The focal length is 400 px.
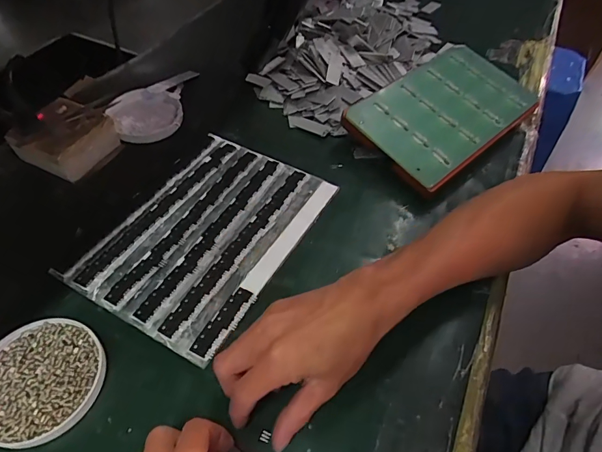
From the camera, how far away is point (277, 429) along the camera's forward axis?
0.29 m

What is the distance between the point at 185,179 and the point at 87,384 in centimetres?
23.6

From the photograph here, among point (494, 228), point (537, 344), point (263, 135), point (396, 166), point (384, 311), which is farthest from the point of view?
point (537, 344)

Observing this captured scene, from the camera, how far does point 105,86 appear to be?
65.3 centimetres

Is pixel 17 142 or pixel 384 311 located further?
pixel 17 142

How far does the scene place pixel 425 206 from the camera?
46.2cm

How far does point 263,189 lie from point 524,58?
1.619 feet

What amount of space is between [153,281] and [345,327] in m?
0.20

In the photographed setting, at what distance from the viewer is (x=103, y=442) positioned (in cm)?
30.5

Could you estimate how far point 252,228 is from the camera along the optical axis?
41.8 cm

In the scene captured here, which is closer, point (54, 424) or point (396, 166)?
point (54, 424)

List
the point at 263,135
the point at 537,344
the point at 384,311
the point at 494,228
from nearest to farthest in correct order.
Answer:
the point at 384,311 → the point at 494,228 → the point at 263,135 → the point at 537,344

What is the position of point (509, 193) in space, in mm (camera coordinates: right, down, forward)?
(196, -30, 371)

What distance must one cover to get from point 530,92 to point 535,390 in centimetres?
39.5

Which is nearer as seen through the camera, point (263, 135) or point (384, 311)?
point (384, 311)

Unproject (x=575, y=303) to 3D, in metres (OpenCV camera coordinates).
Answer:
(0.836, 0.237, 1.207)

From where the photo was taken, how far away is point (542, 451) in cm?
41.9

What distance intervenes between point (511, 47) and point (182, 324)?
664 mm

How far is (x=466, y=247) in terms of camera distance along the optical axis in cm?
34.4

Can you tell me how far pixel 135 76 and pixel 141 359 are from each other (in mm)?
520

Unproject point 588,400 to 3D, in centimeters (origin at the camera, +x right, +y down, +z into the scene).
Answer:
(31.8, 19.4, 44.0)

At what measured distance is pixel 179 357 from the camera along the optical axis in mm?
341

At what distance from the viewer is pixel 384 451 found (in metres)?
0.30
